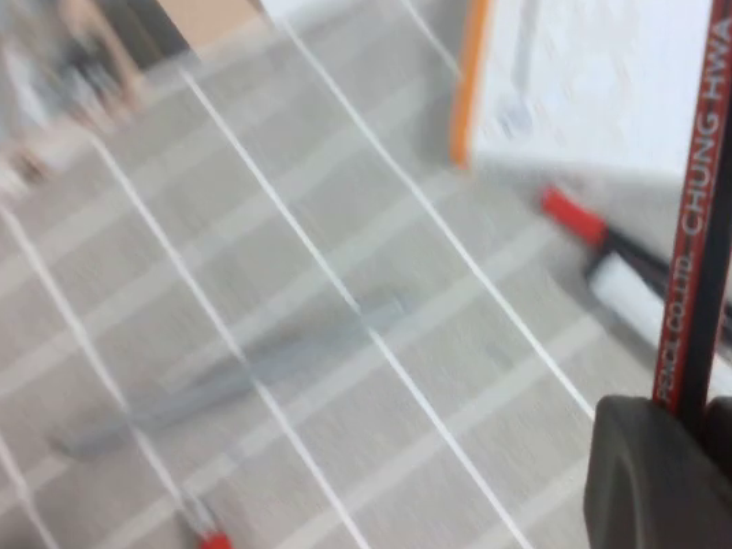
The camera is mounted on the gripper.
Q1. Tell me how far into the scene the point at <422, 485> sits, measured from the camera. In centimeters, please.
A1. The depth is 30.0 cm.

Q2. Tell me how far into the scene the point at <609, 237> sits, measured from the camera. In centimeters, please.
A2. Close to 31.5 cm.

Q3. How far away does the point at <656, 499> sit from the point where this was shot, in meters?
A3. 0.083 m or so.

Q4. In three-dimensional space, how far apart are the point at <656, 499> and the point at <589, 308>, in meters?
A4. Somewhere around 0.238 m.

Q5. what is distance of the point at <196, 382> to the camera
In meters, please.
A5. Around 0.320 m.

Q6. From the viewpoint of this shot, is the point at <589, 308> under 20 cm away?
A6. No.

